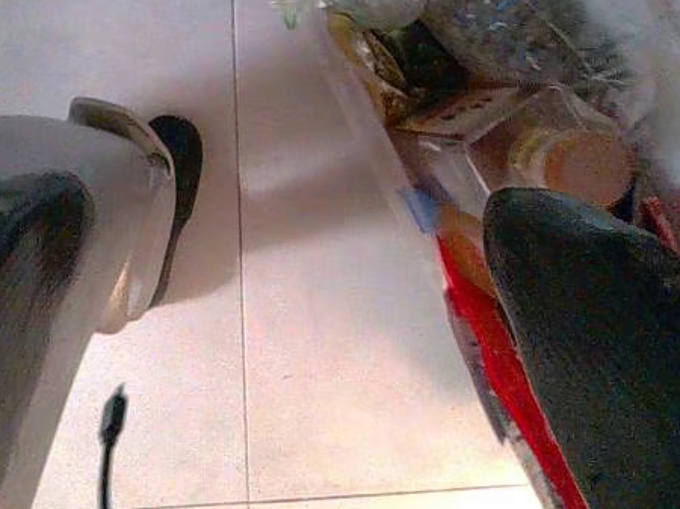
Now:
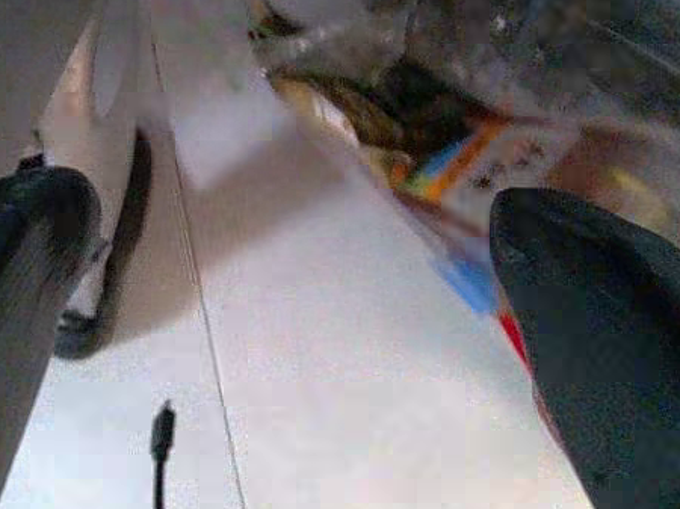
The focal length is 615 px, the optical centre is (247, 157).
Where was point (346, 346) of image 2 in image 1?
[352, 271]
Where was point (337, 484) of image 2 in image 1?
[326, 382]
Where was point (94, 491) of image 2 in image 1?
[129, 353]
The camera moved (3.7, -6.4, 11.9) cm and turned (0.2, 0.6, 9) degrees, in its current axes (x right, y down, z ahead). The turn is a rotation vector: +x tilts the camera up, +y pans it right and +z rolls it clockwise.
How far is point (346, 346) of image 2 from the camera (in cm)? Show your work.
Same point in image 1: (352, 271)
Lens distortion: small
With the camera's turn undone = (352, 271) rotated by (-0.2, -0.6, -9) degrees = (362, 256)
Parallax in y = 256 − 346 = -90 px
Pixels from centre = 256 − 157 = 99 px
Depth = (focal length × move down − pixels from centre × move ahead) ÷ parallax = (615 × (-6.4) − 99 × 11.9) ÷ (-90) = (-3936 − 1178.1) ÷ (-90) = -5114.1 ÷ (-90) = 56.8 cm
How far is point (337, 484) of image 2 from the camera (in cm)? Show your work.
Same point in image 1: (326, 382)
Lens distortion: small
With the camera's turn undone = (326, 382) rotated by (-0.2, -0.6, -9) degrees = (354, 369)
Parallax in y = 369 − 484 = -115 px
Pixels from centre = 369 − 157 = 212 px
Depth = (focal length × move down − pixels from centre × move ahead) ÷ parallax = (615 × (-6.4) − 212 × 11.9) ÷ (-115) = (-3936 − 2522.8) ÷ (-115) = -6458.8 ÷ (-115) = 56.2 cm
